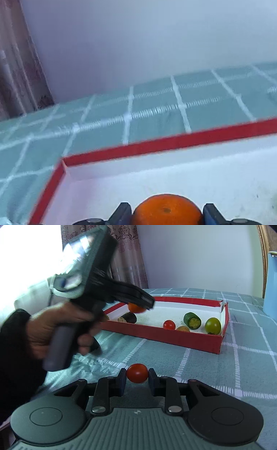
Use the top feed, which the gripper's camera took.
the surface at (87, 143) depth: 15.6 inches
camera range to the surface at (118, 24): 42.9 inches
Euclidean distance the surface at (145, 108) to the red-walled tray near (186, 136): 7.5 inches
